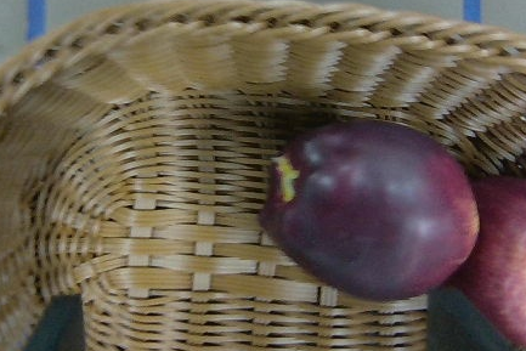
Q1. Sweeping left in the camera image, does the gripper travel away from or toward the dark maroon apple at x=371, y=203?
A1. away from

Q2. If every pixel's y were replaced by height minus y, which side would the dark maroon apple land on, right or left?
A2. right

